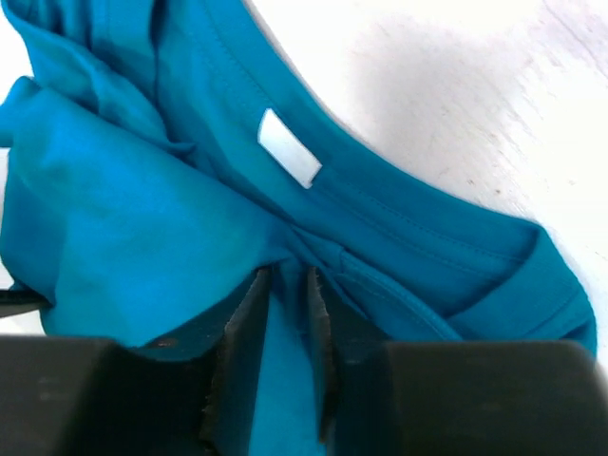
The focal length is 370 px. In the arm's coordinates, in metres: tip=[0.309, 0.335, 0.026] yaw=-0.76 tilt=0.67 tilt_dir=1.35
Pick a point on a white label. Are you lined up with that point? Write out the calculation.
White label: pixel (290, 146)
Spot straight below the gripper: (288, 275)
Offset right in the image ≈ 0.001 m
Offset up in the image ≈ 0.050 m
Image right, in the arm's axes = (cos(yaw), sin(yaw)) = (cos(-0.76), sin(-0.76)) = (0.725, -0.689)
Image up, in the arm's axes = (-sin(yaw), cos(yaw)) = (0.689, 0.725)
Move = offset right × image right + offset up × image up = 0.001 × (0.725, -0.689) + 0.050 × (0.689, 0.725) = (0.035, 0.036) m
Target = tip + move = (0.309, 0.335) + (0.035, 0.036) = (0.344, 0.371) m
Distance to move = √(0.035² + 0.036²) = 0.050 m
Lined up (within 0.02 m)? 0.050 ≥ 0.02, so no
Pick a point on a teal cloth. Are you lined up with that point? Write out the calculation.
Teal cloth: pixel (285, 314)
Spot straight below the gripper: (288, 275)
Offset right in the image ≈ 0.002 m
Offset up in the image ≈ -0.015 m
Image right, in the arm's axes = (cos(yaw), sin(yaw)) = (cos(-0.76), sin(-0.76)) = (0.725, -0.689)
Image up, in the arm's axes = (-sin(yaw), cos(yaw)) = (0.689, 0.725)
Move = offset right × image right + offset up × image up = 0.002 × (0.725, -0.689) + (-0.015) × (0.689, 0.725) = (-0.009, -0.012) m
Target = tip + move = (0.309, 0.335) + (-0.009, -0.012) = (0.300, 0.323) m
Distance to move = √((-0.009)² + (-0.012)²) = 0.015 m
Lined up (within 0.02 m)? 0.015 < 0.02, so yes
